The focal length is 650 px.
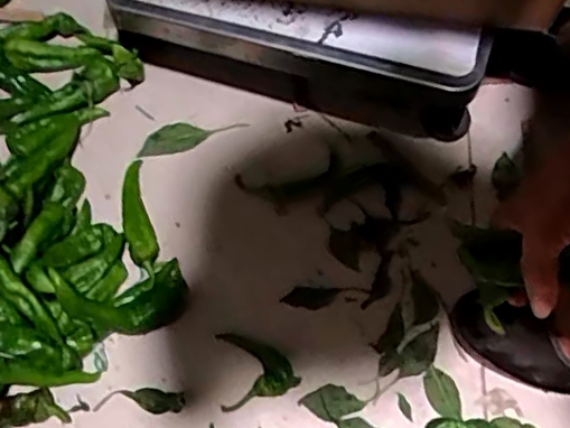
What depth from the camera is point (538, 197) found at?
0.42m

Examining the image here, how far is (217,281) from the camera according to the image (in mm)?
554

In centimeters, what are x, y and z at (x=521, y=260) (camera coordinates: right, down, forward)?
(16.0, 3.1, 44.4)

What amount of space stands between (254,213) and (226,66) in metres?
0.14

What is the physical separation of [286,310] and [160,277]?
0.357 feet

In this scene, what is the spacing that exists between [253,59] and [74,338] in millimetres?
273

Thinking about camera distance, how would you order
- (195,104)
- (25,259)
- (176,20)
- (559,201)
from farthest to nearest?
(195,104) → (176,20) → (25,259) → (559,201)

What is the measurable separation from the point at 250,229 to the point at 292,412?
6.29 inches

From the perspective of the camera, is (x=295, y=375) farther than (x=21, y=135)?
No

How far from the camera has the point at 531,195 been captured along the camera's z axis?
1.377 ft

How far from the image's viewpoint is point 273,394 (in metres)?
0.51

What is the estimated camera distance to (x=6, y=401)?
1.636 ft

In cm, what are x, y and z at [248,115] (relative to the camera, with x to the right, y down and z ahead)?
(-3.5, -9.3, 62.5)

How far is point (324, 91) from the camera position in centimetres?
58.5

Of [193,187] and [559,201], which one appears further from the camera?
[193,187]

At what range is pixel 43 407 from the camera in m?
0.50

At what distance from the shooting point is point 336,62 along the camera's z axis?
54.1 cm

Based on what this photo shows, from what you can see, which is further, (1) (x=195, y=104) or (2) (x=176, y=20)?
(1) (x=195, y=104)

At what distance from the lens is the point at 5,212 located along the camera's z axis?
20.54 inches

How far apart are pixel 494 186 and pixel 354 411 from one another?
24.0 centimetres

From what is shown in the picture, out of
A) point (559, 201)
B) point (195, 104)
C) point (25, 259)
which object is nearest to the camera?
point (559, 201)

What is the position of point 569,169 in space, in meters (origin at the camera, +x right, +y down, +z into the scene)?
(0.177, -0.028, 0.409)

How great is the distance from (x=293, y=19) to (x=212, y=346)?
0.28m
